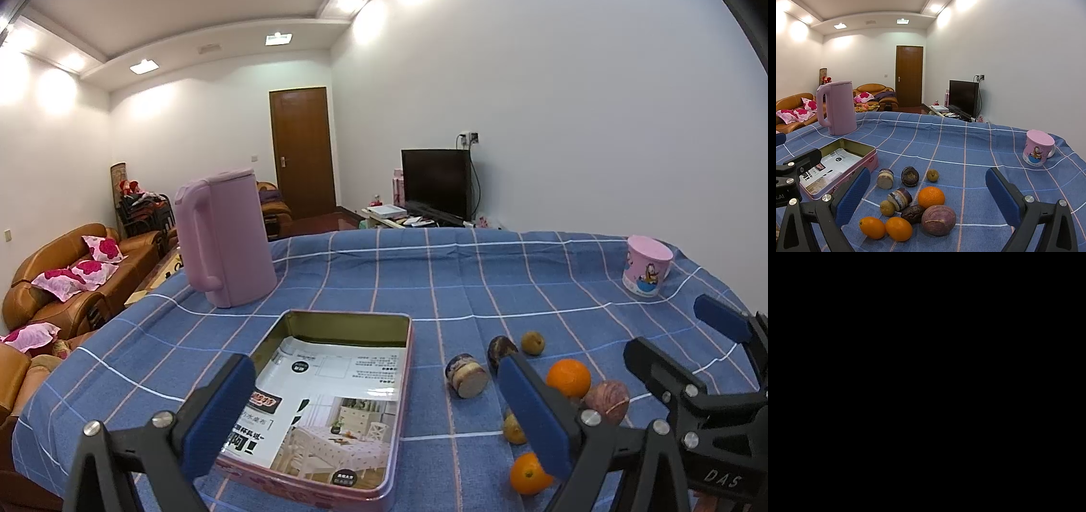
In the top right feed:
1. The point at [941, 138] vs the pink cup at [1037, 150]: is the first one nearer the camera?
No
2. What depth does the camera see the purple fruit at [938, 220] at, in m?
Roughly 0.150 m.
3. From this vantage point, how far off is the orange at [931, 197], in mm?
It's 204 mm away.
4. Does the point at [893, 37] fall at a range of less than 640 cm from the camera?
Yes
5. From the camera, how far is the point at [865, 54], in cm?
It's 363.8 cm away.
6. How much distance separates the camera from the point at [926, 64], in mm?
Looks like 4117 mm.
